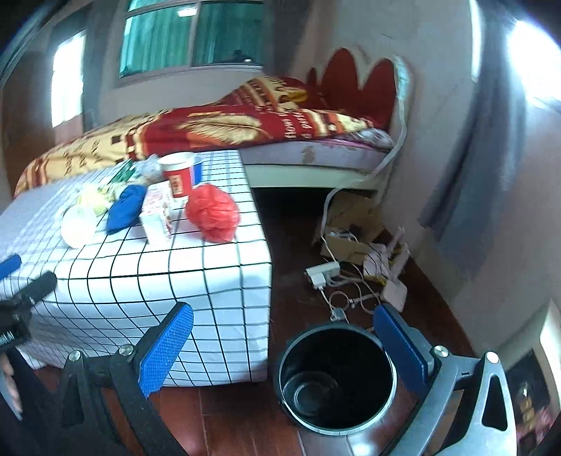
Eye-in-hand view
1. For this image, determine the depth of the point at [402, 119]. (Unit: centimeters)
74.1 cm
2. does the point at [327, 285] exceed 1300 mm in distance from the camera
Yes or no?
no
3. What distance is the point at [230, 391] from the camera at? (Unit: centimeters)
47.1 cm
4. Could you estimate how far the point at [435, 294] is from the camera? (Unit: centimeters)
72.2 cm
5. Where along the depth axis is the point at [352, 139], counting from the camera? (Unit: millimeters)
800 mm
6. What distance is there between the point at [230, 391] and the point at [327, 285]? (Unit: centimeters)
51.5 cm
